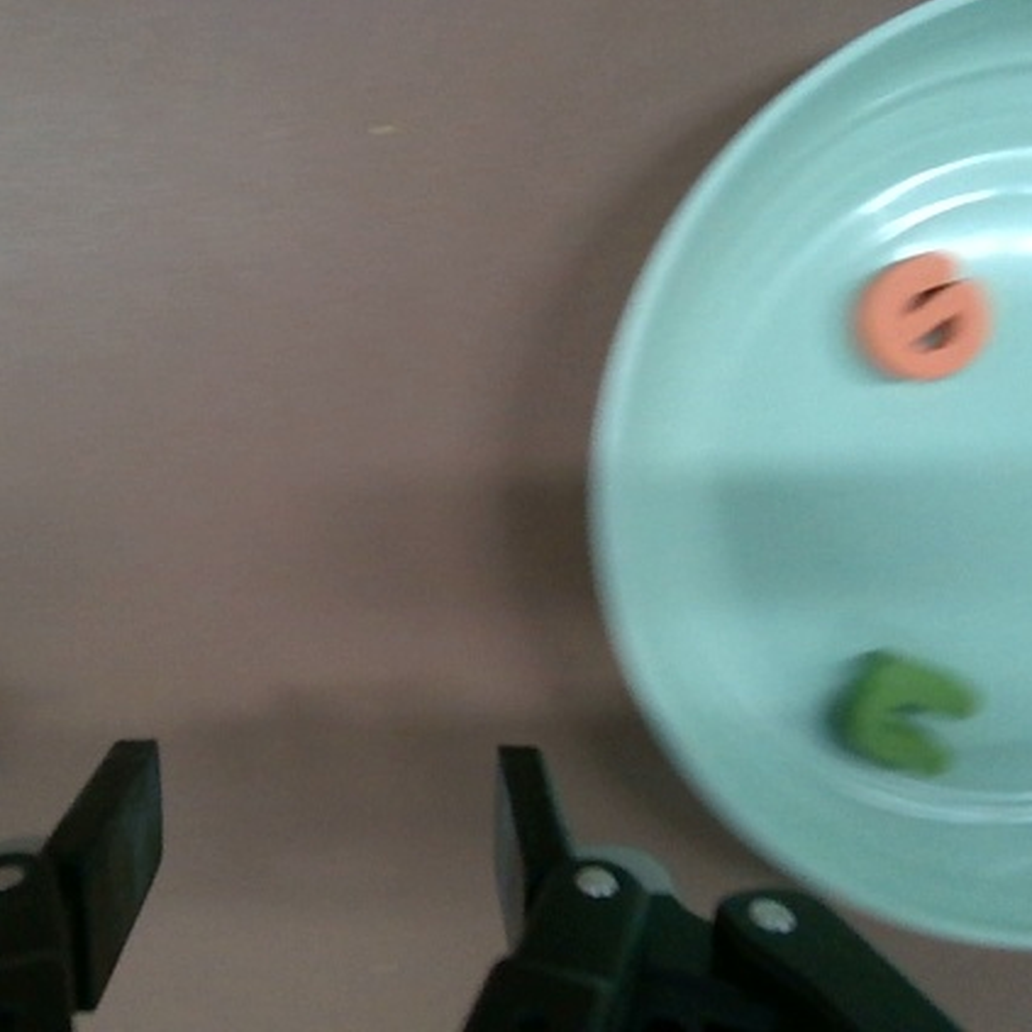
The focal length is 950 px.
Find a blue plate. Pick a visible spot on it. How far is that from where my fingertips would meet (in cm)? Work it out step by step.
Where the fingertips would meet: pixel (331, 793), depth ~ 16.4 cm
Blue plate: pixel (808, 508), depth ~ 20.8 cm
Ahead = object depth - fingertip depth = 20.8 - 16.4 = 4.4 cm
Right of the fingertips ~ 10.2 cm
Down from the fingertips ~ -4.7 cm
Distance = sqrt(ahead**2 + right**2 + down**2) = sqrt(4.4**2 + 10.2**2 + (-4.7)**2) = 12.1 cm
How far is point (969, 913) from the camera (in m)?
0.203
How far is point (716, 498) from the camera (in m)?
0.206
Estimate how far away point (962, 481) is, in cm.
20.7
